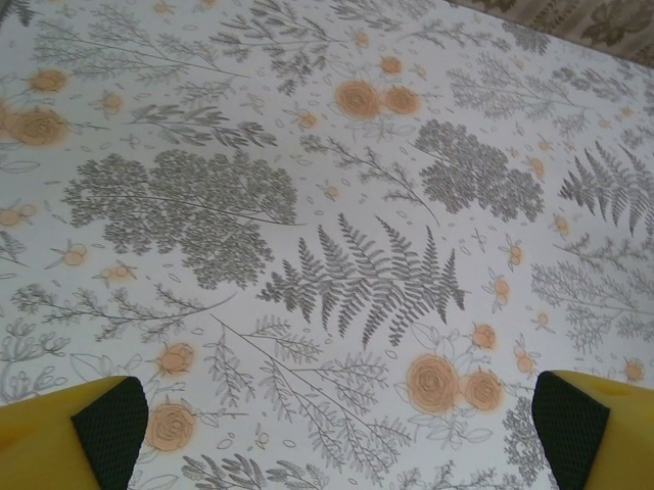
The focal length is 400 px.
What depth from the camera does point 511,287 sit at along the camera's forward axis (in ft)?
1.062

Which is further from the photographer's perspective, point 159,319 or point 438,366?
point 438,366

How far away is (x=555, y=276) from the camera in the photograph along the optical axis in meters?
0.338

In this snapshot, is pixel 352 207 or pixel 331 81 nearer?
pixel 352 207

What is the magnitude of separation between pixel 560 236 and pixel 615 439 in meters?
0.327

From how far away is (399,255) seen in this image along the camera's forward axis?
0.309 meters

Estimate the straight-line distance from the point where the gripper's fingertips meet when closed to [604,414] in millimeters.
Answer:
53

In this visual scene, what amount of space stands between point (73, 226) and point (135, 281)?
0.056 m

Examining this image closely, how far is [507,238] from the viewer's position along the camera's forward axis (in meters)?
0.338

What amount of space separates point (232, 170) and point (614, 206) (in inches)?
14.03

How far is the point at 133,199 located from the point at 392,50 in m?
0.266

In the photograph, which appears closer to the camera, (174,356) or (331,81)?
(174,356)

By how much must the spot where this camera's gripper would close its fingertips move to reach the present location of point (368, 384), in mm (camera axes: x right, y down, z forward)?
(24, 61, 179)

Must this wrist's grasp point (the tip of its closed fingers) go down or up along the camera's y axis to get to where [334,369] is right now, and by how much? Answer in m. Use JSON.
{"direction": "down", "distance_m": 0.050}

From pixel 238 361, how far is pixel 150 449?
0.069 meters

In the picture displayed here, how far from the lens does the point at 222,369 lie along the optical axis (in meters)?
0.254

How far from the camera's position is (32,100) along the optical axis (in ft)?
0.915

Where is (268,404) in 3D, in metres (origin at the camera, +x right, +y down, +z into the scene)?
(-0.040, 0.102, 0.254)

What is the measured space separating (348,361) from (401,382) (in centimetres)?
4.0

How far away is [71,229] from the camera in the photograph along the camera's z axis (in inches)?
10.19

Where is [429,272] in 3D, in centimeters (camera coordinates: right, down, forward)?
(7.7, 2.1, 31.1)

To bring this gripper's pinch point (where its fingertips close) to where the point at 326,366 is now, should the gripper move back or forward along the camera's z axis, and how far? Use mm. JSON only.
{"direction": "forward", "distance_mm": 176}

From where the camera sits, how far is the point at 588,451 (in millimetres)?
74

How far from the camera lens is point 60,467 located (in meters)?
0.067

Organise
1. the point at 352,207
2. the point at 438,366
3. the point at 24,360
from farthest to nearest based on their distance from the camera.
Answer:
1. the point at 352,207
2. the point at 438,366
3. the point at 24,360

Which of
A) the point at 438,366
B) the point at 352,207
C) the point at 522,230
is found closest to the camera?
the point at 438,366

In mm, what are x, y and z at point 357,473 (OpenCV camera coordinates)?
(17, 146, 254)
